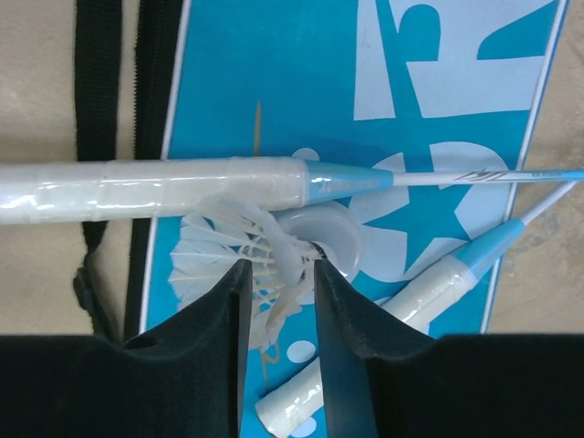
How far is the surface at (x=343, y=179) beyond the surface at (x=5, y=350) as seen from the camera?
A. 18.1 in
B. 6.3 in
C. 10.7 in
B
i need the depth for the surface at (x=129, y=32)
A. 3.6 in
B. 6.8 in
B
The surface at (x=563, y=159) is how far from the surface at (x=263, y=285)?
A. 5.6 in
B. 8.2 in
B
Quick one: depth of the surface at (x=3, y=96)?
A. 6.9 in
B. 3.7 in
A
